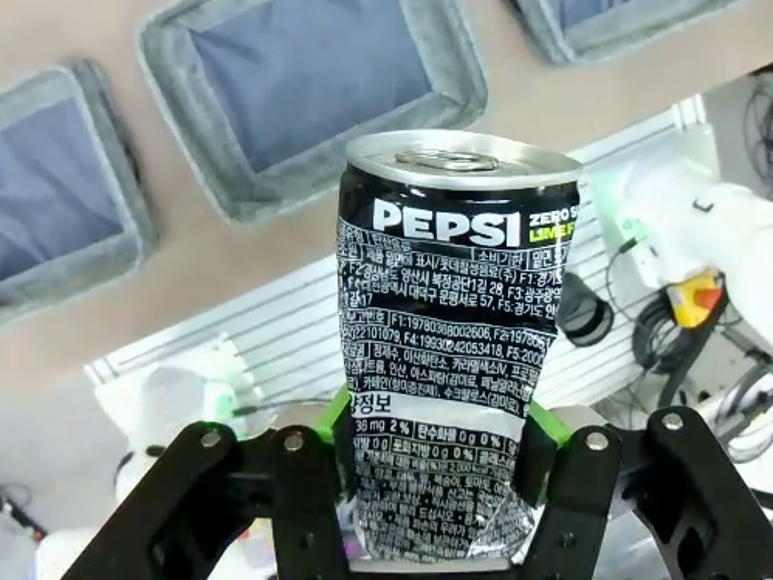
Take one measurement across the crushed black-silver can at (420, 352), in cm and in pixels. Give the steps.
Actual size: about 4.1 cm
Edge pixels: (341, 343), (542, 366)
Size in the image = sqrt((542 - 341)^2 + (366 - 343)^2) = 202 px
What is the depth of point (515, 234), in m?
0.098
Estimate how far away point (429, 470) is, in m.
0.114
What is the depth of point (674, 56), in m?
0.612
